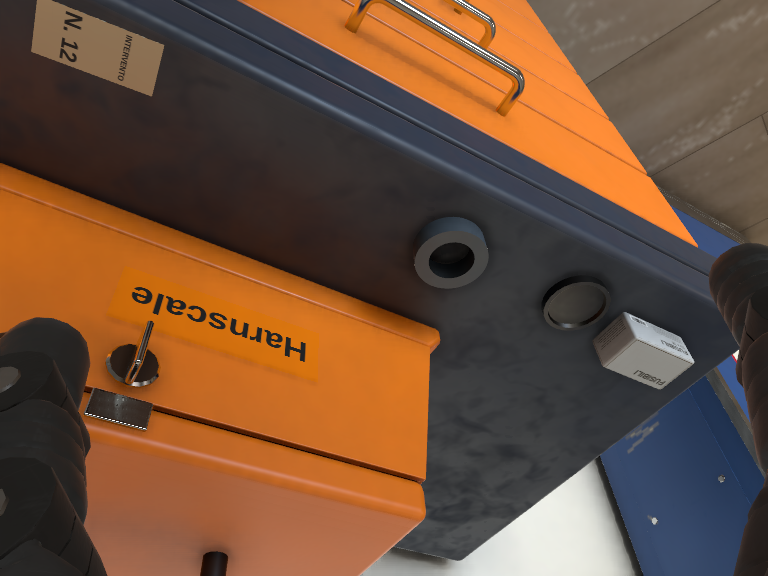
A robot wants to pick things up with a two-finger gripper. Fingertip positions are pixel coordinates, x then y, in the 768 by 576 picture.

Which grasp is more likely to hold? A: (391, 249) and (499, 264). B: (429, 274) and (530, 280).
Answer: A

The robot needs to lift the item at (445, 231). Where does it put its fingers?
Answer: [[399, 248], [498, 236]]

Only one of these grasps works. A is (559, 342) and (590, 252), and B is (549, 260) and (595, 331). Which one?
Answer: A

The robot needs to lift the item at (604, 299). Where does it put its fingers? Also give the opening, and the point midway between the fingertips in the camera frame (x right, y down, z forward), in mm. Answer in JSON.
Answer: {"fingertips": [[528, 317], [622, 282]], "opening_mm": 70, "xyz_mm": [138, 9, 460]}

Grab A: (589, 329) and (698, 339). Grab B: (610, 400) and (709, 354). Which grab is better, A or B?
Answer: A

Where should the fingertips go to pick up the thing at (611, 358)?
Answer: [[586, 364], [693, 319]]

